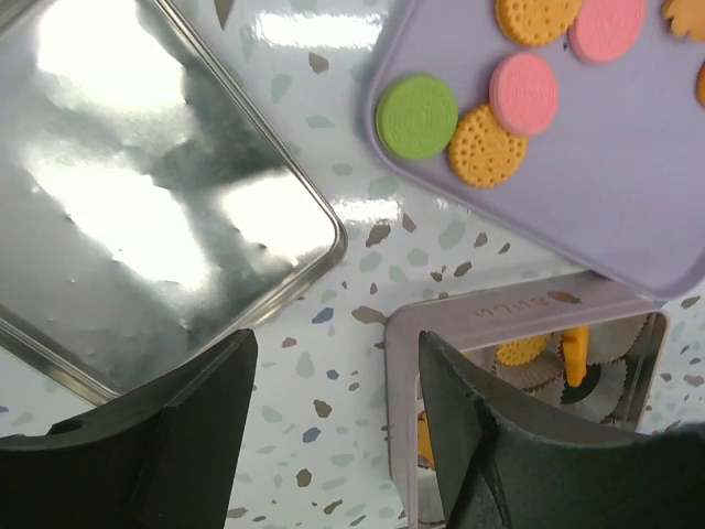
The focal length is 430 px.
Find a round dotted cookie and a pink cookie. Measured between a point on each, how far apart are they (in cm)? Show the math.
Round dotted cookie: at (486, 153), depth ≈ 24.4 cm
Pink cookie: at (522, 85), depth ≈ 23.1 cm
Offset across the image ≈ 3.8 cm
Depth offset = 24.4 - 23.1 = 1.3 cm
Straight-line distance = √(offset across the image² + depth offset²) = √(3.8² + 1.3²) = 4.0 cm
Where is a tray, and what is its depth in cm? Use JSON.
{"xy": [606, 190], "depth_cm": 28.9}
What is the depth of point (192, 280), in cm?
24.8
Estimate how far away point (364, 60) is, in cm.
22.2
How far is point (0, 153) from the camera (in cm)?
20.1
